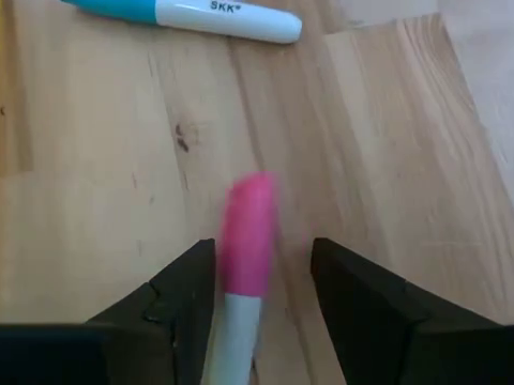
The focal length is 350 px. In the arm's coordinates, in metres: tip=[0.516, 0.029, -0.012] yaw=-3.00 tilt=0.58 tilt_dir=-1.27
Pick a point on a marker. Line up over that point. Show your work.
Marker: pixel (244, 257)
Where the gripper would land: (267, 256)
Error right in the picture ≈ -0.007 m
Error up in the picture ≈ -0.001 m
Picture right, in the arm's axes = (cos(yaw), sin(yaw)) = (cos(-3.00), sin(-3.00)) = (-0.990, -0.141)
Picture up, in the arm's axes = (-sin(yaw), cos(yaw)) = (0.141, -0.990)
Move = error right · picture right + error up · picture up = -0.007 · (-0.990, -0.141) + (-0.001) · (0.141, -0.990) = (0.007, 0.002) m
New position = tip + move = (0.516, 0.029) + (0.007, 0.002) = (0.523, 0.031) m
Distance to move = √(0.007² + 0.002²) = 0.007 m
Lined up before moving (within 0.02 m)? 0.007 < 0.02, so yes
